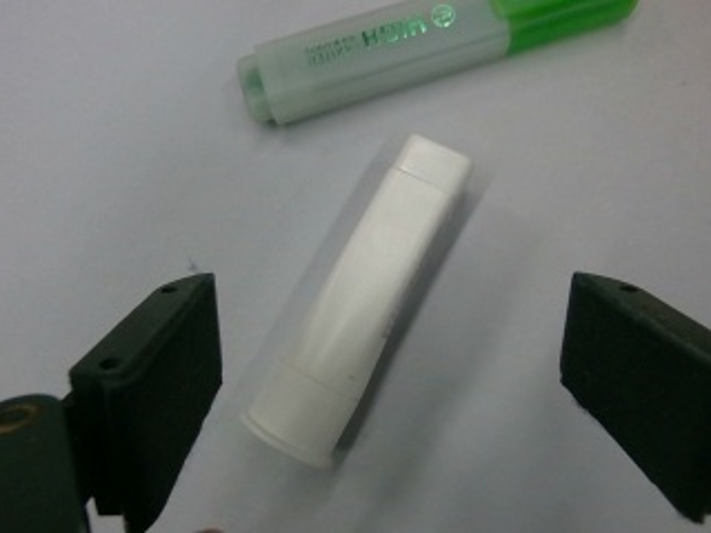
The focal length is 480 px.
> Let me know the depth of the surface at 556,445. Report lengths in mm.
131 millimetres
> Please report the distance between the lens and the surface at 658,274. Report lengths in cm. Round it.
14 centimetres
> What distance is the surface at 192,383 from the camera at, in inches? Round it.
3 inches
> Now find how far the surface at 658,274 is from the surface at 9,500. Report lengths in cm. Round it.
15 centimetres
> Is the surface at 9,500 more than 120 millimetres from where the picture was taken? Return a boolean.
false
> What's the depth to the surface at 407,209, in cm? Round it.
13 centimetres
